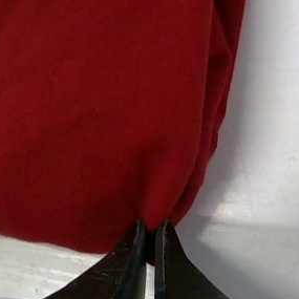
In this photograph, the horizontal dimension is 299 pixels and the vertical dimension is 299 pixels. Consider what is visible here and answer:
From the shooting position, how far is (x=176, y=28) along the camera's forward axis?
0.449ft

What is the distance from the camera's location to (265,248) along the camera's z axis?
0.14 m

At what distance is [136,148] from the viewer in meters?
0.14

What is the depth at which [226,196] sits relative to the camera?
0.15 meters

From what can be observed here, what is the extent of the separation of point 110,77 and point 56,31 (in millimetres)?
29

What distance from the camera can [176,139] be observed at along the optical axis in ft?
0.43

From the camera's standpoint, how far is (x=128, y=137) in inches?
5.33

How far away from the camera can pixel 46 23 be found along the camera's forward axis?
0.15m

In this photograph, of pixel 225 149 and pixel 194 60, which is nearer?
pixel 194 60

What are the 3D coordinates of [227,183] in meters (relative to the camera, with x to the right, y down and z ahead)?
(0.029, 0.013, 0.150)

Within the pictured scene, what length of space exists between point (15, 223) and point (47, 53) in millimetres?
62

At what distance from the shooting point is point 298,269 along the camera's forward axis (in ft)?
0.44

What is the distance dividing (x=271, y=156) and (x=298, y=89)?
27 millimetres

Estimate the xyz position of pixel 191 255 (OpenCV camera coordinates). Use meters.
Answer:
(0.015, 0.039, 0.147)

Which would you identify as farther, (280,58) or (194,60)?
(280,58)

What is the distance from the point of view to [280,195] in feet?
0.47

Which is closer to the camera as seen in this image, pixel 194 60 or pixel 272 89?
pixel 194 60

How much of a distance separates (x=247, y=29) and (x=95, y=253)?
105 mm

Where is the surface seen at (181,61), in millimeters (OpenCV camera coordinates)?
(11, -28, 134)

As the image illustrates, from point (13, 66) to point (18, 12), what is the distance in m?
0.02

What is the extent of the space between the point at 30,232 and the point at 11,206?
0.041 ft
